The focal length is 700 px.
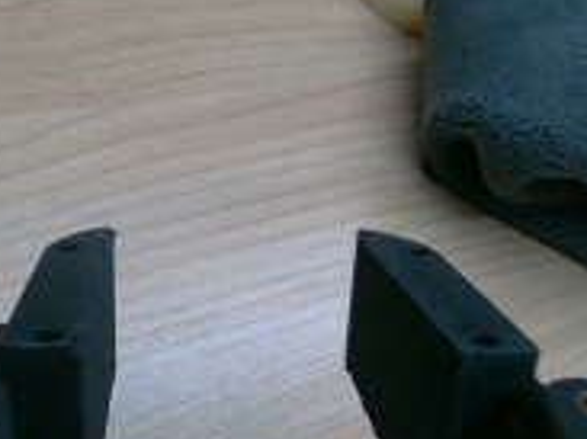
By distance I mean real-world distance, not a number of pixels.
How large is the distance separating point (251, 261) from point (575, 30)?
0.385ft

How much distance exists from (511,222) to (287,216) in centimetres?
7.2

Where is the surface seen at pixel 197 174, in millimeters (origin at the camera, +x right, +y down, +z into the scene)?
(-26, -12, 186)

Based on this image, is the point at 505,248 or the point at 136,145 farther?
the point at 505,248

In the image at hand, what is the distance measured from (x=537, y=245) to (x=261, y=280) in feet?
0.300

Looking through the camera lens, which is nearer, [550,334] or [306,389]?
[306,389]

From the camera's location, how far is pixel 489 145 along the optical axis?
19.5 cm

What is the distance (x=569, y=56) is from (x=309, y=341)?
111mm

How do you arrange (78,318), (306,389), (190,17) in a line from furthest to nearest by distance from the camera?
(190,17), (306,389), (78,318)

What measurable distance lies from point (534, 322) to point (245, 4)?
0.140m

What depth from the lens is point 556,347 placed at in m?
0.193

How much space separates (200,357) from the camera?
15.1 centimetres

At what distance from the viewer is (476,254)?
206 millimetres

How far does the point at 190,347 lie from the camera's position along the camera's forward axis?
0.496 feet

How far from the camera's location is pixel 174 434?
0.137 metres

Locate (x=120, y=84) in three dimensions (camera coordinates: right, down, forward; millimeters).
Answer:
(-50, -39, 198)

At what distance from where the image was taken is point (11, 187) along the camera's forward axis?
16.0 cm

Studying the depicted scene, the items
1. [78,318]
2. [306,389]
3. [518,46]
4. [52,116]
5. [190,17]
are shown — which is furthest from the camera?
[190,17]

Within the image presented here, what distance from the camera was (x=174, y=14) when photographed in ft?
0.755

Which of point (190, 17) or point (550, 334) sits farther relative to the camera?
point (190, 17)

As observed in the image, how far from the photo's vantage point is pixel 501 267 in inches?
8.10

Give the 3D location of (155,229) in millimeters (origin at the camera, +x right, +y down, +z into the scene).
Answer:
(-34, 2, 169)
